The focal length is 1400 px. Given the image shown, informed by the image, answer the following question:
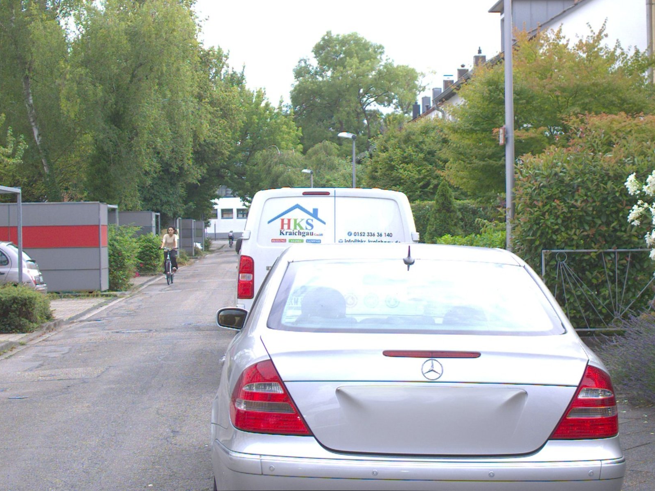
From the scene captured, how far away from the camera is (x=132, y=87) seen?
4963cm

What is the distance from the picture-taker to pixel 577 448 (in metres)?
5.53

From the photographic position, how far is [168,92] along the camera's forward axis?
50.0 metres

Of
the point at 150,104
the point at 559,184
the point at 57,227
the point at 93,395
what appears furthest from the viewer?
the point at 150,104

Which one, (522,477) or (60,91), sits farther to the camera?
(60,91)

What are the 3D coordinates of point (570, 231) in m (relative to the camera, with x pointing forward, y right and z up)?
(15.07, 2.60, 0.14)

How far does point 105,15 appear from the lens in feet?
155

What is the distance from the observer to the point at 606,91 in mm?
18380

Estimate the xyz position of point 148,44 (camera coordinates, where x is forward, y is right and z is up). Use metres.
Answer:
(48.78, -6.23, 6.95)

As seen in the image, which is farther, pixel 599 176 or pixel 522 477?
pixel 599 176

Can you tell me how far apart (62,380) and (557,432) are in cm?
989

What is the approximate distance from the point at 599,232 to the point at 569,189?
55 cm

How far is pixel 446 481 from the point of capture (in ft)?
17.8

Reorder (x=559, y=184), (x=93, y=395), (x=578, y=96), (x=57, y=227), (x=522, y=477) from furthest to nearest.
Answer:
(x=57, y=227) > (x=578, y=96) > (x=559, y=184) > (x=93, y=395) > (x=522, y=477)

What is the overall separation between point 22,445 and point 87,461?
2.84 feet

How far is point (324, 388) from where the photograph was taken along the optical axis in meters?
5.45

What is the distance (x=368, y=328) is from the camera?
18.3 feet

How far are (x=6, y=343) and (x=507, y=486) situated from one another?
1447cm

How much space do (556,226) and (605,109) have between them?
443cm

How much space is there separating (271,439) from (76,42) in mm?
43635

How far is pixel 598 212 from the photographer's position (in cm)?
1503

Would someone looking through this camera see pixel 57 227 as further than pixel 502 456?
Yes

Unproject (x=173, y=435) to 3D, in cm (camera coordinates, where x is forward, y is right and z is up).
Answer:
(1046, -115, -141)
